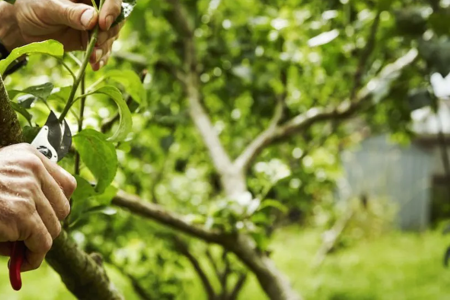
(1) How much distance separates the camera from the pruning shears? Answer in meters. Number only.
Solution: 0.538
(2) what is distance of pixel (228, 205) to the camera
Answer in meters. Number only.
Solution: 0.825
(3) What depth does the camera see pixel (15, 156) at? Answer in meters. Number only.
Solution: 0.487
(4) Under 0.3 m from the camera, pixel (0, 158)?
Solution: no
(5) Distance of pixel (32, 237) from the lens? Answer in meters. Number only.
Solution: 0.483
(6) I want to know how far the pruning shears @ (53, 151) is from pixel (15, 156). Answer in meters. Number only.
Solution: 0.053
